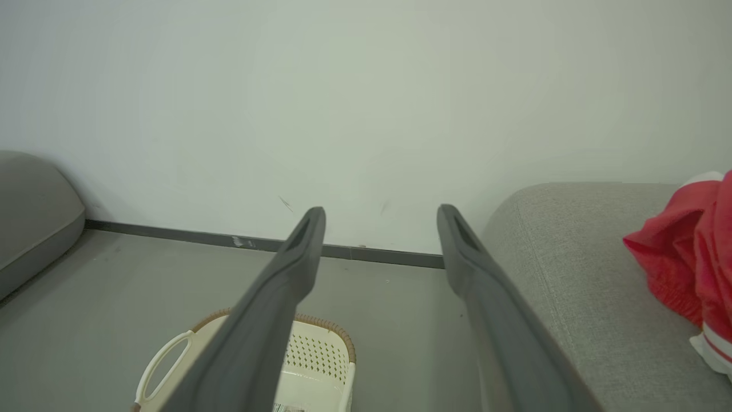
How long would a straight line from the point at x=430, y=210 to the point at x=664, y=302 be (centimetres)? Around 34.9 centimetres, point to point.
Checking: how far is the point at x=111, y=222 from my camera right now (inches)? The depth is 27.7 inches.
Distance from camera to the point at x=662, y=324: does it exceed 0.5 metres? No
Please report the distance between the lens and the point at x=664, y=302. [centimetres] 23.7 centimetres or so.
